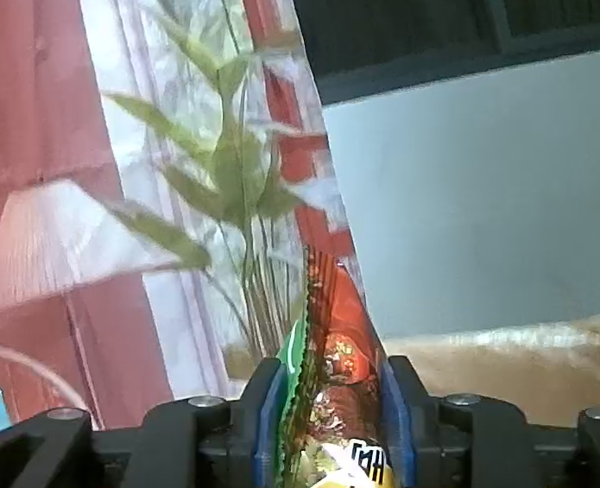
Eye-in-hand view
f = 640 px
* **nearer of pixel x=229, y=377 and pixel x=356, y=158:** Pixel x=229, y=377
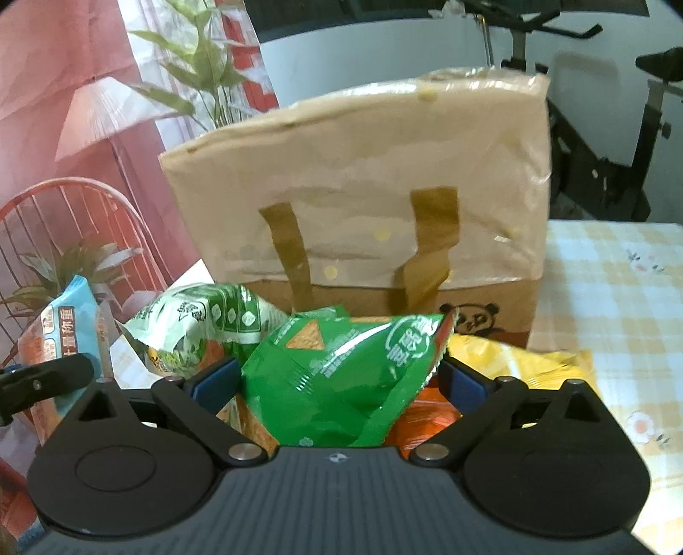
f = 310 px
* **nearer of pixel x=469, y=62 and pixel x=211, y=138:** Pixel x=211, y=138
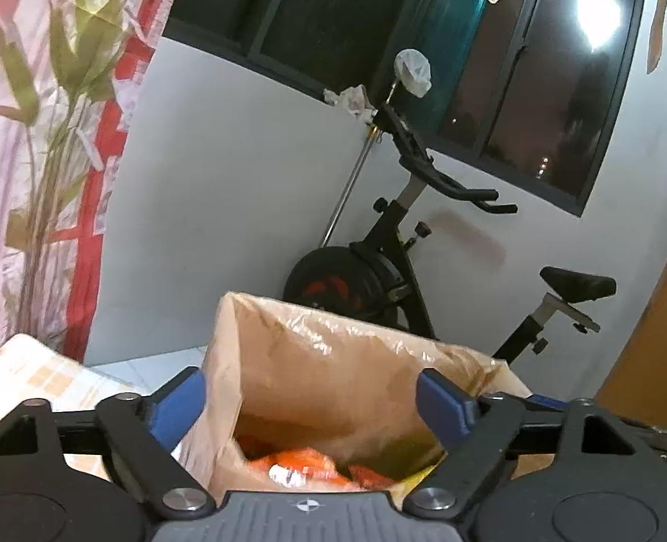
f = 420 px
* **nearer of pixel x=500, y=105 and pixel x=98, y=170:** Pixel x=98, y=170
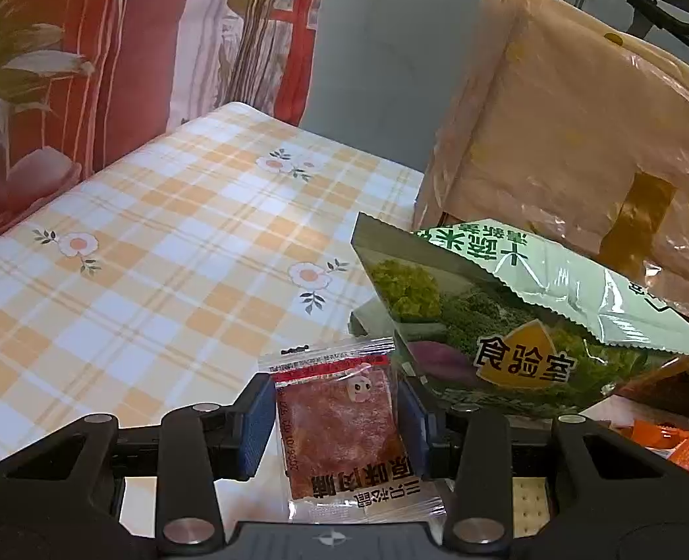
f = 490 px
* **nearer of pixel x=490, y=309 and pixel x=136, y=45:** Pixel x=490, y=309
